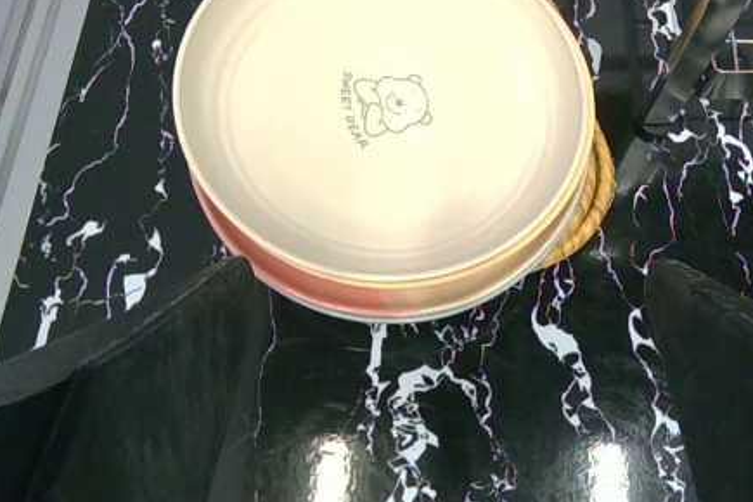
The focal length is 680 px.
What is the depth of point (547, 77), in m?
0.35
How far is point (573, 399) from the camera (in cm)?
36.7
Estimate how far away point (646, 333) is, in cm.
37.9
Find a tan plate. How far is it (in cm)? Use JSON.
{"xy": [383, 94], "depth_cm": 34.4}
